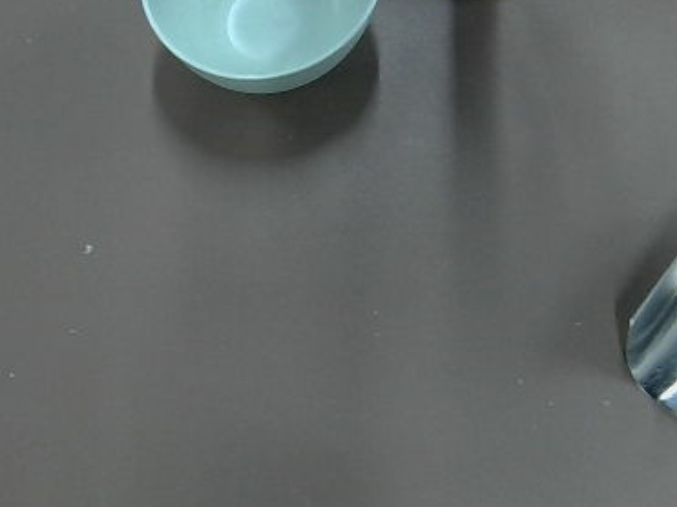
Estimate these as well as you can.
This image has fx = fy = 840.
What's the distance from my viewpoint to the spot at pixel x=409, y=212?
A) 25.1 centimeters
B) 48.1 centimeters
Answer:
B)
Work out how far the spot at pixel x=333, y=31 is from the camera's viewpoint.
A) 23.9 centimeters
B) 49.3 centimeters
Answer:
B)
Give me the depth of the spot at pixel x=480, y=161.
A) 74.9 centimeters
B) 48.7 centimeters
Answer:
B)
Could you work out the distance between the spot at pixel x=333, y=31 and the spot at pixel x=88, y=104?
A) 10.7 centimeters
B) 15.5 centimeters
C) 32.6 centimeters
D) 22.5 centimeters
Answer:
B)
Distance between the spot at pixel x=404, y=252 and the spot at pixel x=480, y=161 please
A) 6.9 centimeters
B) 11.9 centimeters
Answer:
A)
